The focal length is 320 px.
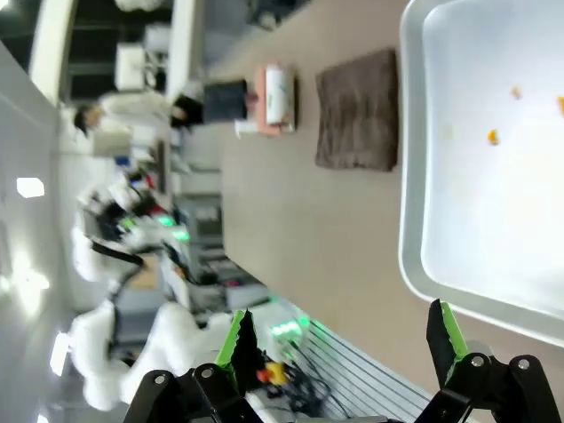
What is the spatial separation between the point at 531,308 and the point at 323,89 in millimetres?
421

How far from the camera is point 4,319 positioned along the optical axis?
6.595ft

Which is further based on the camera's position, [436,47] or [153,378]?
[436,47]

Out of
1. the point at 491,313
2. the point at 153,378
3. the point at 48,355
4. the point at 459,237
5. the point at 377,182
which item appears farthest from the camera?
the point at 48,355

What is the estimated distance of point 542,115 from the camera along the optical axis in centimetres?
21.6

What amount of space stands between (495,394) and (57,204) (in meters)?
5.665

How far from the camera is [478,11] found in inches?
9.93

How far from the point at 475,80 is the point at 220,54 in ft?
11.560

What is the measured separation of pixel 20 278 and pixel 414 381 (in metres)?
3.711

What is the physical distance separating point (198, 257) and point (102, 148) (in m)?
4.060

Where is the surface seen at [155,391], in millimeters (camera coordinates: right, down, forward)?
(-36, 51, 78)

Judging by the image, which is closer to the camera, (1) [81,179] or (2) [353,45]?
(2) [353,45]

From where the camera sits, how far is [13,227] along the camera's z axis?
258.8 cm

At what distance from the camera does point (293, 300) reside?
649 mm

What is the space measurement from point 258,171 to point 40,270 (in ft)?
12.919

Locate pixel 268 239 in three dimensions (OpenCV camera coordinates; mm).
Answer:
(-30, 64, 739)

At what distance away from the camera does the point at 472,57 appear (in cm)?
27.3

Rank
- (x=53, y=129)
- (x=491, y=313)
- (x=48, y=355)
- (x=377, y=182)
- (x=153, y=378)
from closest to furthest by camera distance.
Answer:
1. (x=153, y=378)
2. (x=491, y=313)
3. (x=377, y=182)
4. (x=48, y=355)
5. (x=53, y=129)

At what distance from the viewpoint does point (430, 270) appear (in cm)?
34.6

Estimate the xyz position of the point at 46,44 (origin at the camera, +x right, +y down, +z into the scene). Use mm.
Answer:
(-3742, -2705, 3700)

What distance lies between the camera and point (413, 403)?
0.524m

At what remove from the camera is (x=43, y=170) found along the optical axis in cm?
373.0
